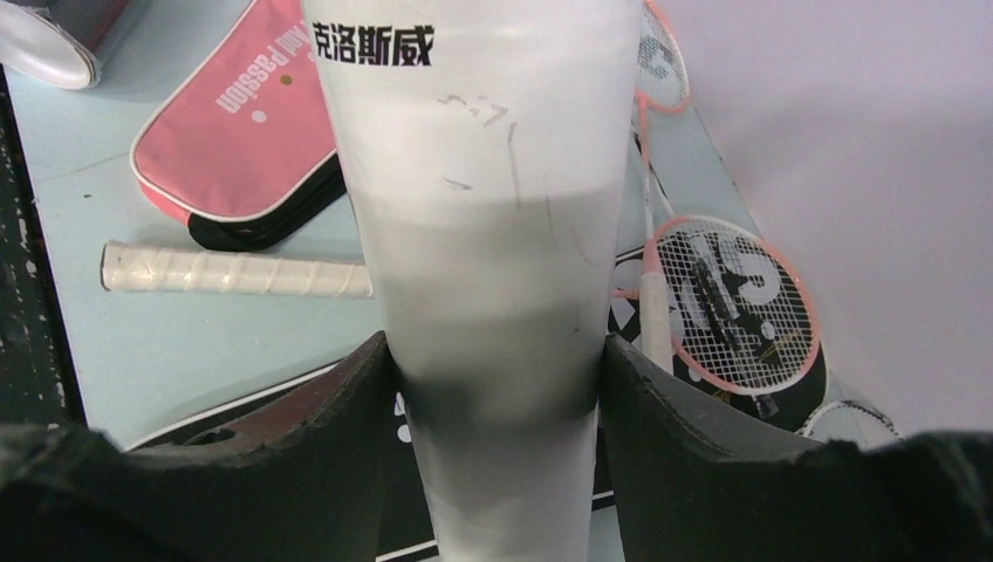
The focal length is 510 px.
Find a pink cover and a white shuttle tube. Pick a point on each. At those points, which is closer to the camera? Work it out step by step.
Pink cover: at (235, 139), depth ≈ 36.3 cm
White shuttle tube: at (480, 131), depth ≈ 8.1 cm
Comparison: 8.1 < 36.3
Closer to the camera: white shuttle tube
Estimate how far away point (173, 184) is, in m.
0.329
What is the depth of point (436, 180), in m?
0.086
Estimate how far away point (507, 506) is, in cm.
14.2
